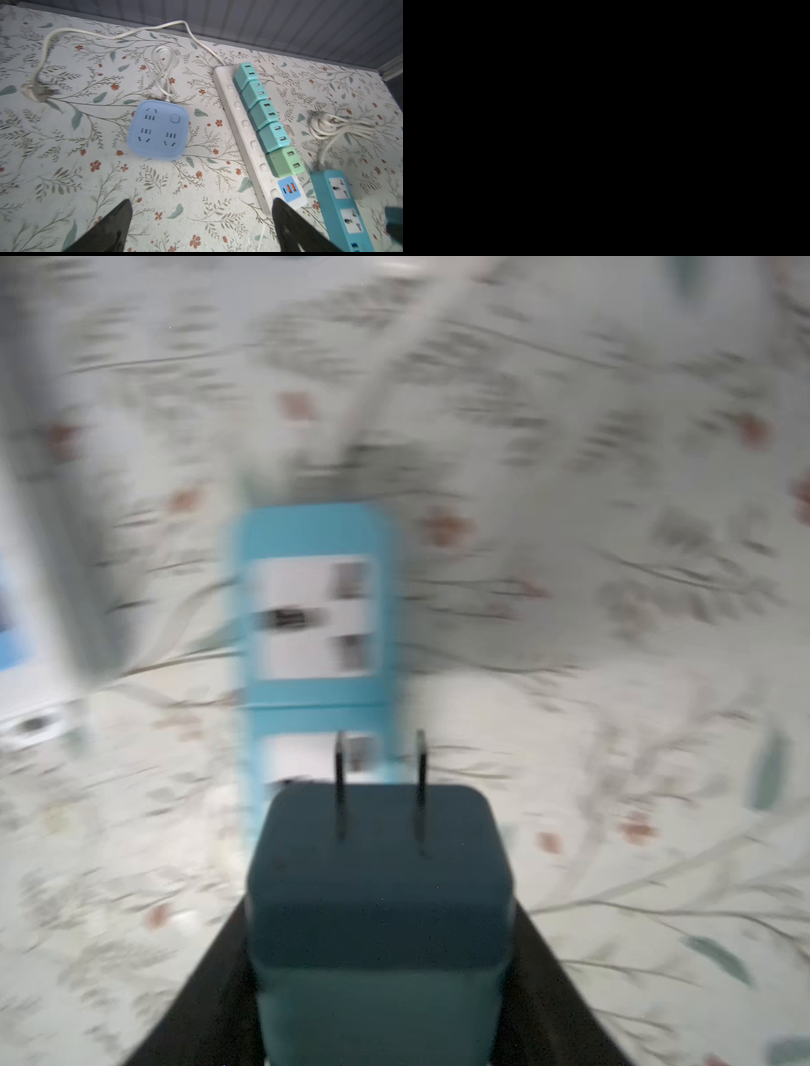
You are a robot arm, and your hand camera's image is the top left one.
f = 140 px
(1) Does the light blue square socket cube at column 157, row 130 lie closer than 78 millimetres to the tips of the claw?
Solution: No
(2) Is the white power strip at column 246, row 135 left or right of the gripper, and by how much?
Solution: 89 millimetres right
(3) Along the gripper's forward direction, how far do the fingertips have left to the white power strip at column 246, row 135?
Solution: 177 millimetres
